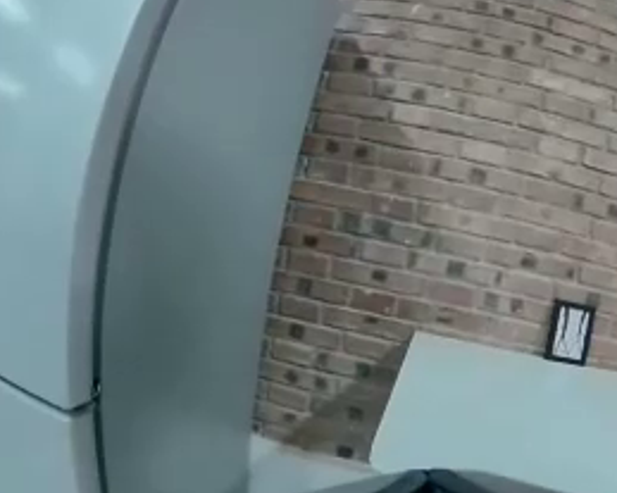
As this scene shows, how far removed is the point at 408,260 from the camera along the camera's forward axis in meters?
0.83

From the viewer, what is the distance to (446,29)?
83.0 cm

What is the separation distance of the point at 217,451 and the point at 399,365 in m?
0.46

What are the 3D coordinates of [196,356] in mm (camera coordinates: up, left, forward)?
(-179, 194, 603)

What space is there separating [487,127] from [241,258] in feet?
2.08

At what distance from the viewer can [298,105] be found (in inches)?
31.03

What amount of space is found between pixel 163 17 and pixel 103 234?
0.25m

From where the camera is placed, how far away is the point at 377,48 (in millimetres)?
883

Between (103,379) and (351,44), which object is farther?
(351,44)

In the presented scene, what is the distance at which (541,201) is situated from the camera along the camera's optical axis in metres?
0.73

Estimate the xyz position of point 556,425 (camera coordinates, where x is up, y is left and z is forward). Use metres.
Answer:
(-0.233, -0.314, 0.355)

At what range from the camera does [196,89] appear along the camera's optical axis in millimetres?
484

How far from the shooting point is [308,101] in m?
0.83

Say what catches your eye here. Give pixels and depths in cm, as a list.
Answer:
- brick wall (601, 127): 69.2 cm

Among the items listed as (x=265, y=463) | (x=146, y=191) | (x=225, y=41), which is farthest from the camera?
(x=265, y=463)

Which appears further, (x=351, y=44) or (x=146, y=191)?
(x=351, y=44)

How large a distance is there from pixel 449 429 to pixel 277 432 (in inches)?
27.33

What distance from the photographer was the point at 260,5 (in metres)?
0.56
